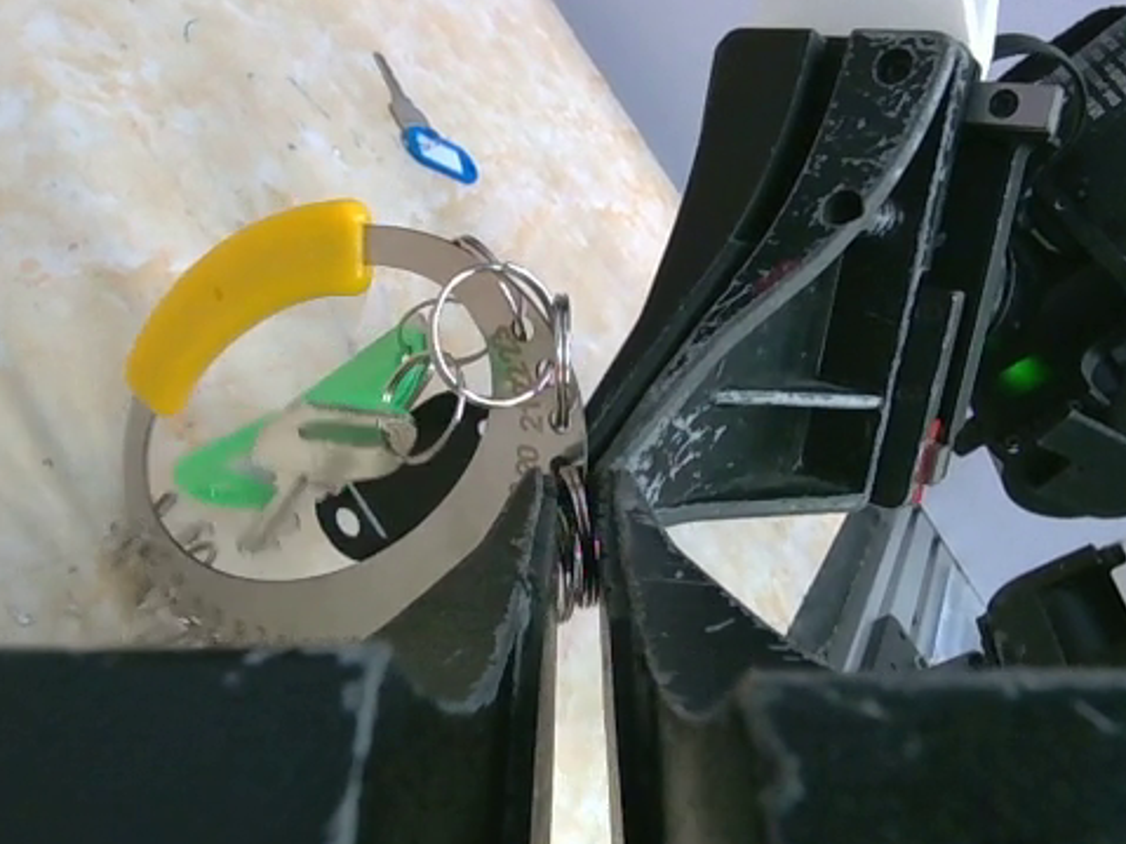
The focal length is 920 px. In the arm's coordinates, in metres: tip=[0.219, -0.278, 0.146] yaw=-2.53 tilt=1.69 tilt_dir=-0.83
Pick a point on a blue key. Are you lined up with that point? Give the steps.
Blue key: at (426, 146)
Going straight down, the gripper lands at: (171, 766)
Gap right in the picture ≈ 0.008 m
Gap up in the picture ≈ 0.308 m
Picture right, in the arm's axes = (cos(yaw), sin(yaw)) = (cos(-2.53), sin(-2.53)) = (-0.819, -0.574)
Picture up, in the arm's axes = (-sin(yaw), cos(yaw)) = (0.574, -0.819)
Move = gap right * picture right + gap up * picture up = 0.008 * (-0.819, -0.574) + 0.308 * (0.574, -0.819) = (0.170, -0.257) m
Goal = tip + move = (0.219, -0.278) + (0.170, -0.257) = (0.389, -0.535) m
Length of the move = sqrt(0.170^2 + (-0.257)^2) = 0.308 m
Lined up (within 0.02 m)? 0.308 >= 0.02, so no
